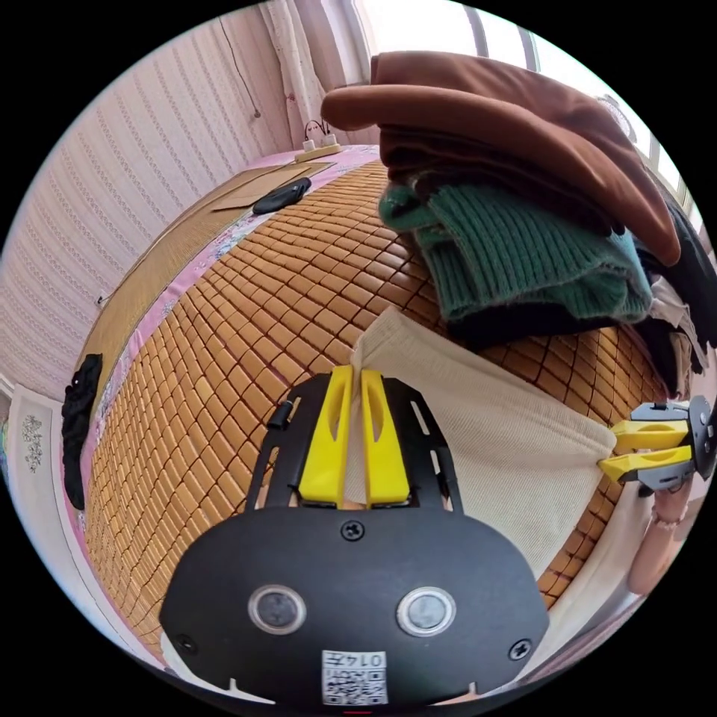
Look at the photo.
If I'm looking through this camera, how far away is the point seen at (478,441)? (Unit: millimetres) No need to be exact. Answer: 162 mm
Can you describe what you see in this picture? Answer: Two grippers with yellow fingers hold a cream-coloured cloth over a brown tiled mat, beside a stack of folded clothes.
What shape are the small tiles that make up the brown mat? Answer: Rectangular
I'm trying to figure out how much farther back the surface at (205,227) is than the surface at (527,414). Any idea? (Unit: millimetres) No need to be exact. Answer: 374 mm
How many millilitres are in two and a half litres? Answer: 2,500 millilitres
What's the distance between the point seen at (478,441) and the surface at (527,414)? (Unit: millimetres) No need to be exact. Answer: 59 mm
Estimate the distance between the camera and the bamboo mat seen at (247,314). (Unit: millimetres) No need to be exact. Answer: 297 mm
